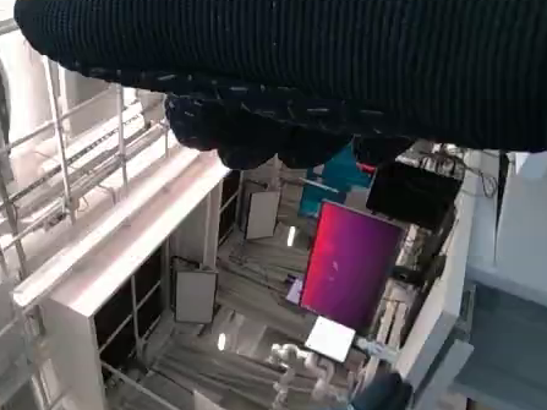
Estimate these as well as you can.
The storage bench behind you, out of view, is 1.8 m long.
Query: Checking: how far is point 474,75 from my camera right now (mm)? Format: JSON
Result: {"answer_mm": 57}
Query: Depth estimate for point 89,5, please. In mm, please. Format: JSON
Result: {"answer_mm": 73}
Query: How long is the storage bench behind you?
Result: The storage bench behind you is 1.8 m long.
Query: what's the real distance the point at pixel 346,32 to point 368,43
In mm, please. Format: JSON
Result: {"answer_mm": 3}
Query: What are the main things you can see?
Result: Dark ribbed fabric, railings, a pink-purple panel, white panels, a wooden-looking floor
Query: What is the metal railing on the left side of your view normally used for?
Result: It is normally used to keep people from falling over an edge.
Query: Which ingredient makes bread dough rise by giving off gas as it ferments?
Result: Yeast
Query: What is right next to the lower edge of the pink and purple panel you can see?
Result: A small white panel
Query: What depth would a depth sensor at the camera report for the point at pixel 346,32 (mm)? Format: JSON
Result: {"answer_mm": 60}
